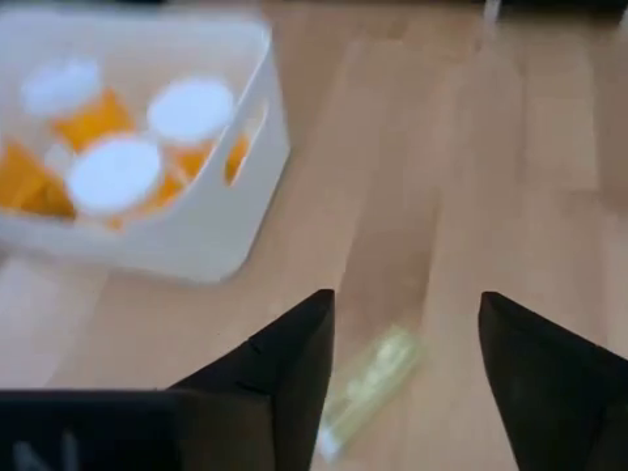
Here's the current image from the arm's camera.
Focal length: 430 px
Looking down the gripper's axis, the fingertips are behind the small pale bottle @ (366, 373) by 7.9 centimetres.
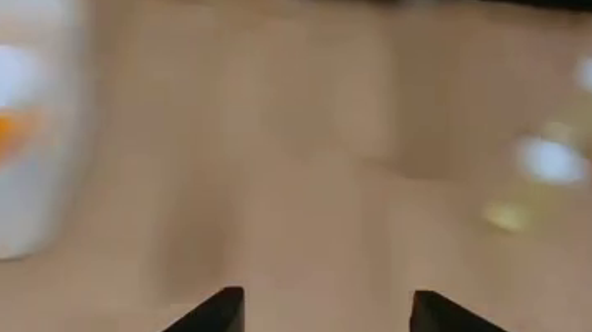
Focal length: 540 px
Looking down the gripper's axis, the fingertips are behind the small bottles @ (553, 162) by 18.5 centimetres.
